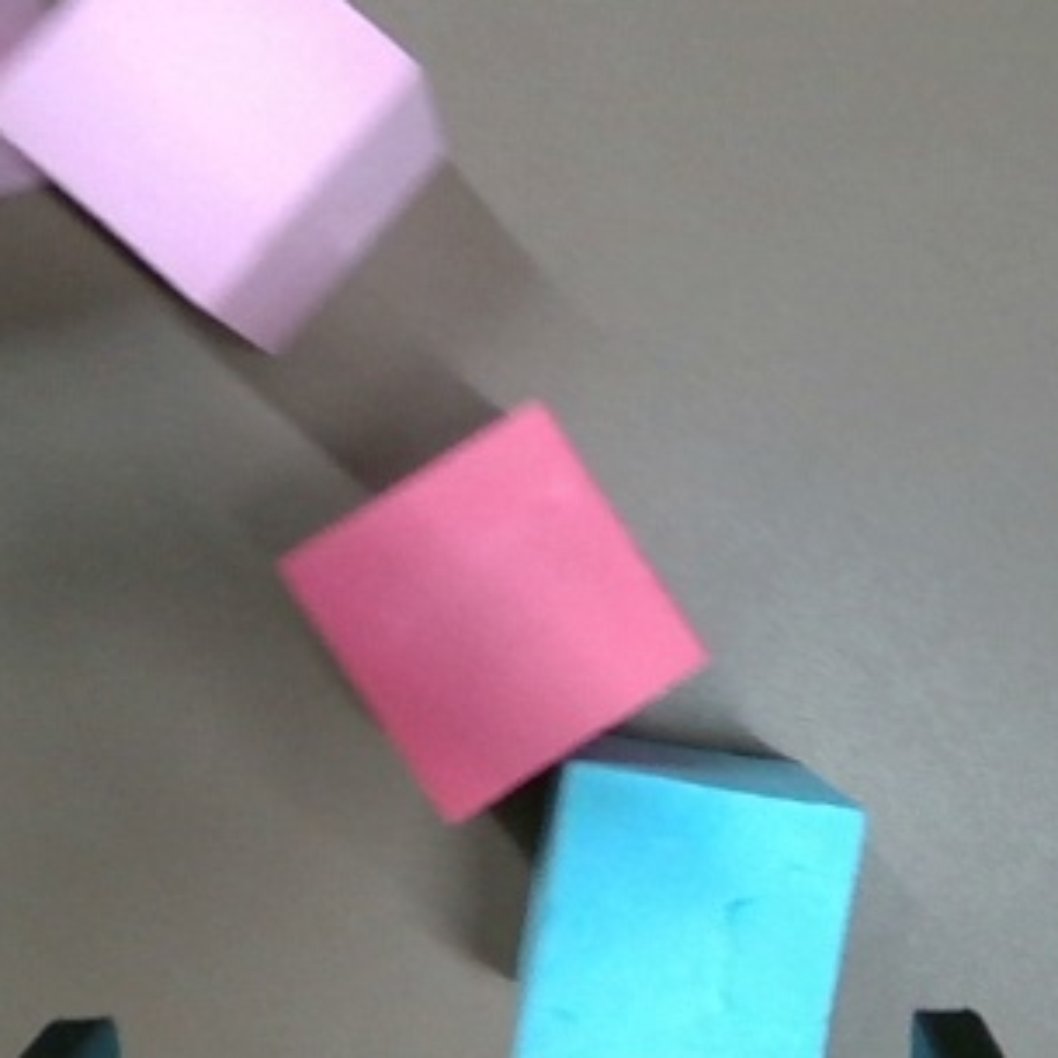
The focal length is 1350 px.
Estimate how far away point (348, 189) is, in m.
0.275
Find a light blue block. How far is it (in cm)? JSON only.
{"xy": [695, 938], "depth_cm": 25.7}
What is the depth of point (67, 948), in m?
0.308
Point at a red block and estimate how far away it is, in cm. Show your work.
Pixel: (490, 605)
Edges: (405, 479), (581, 746)
Span in pixels = sqrt((581 - 405)^2 + (746 - 479)^2) = 320 px
True span: about 6.1 cm
Distance = focal length * true span / span in pixels = 1350 * 6.1 / 320 = 25.7 cm
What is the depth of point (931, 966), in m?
0.319
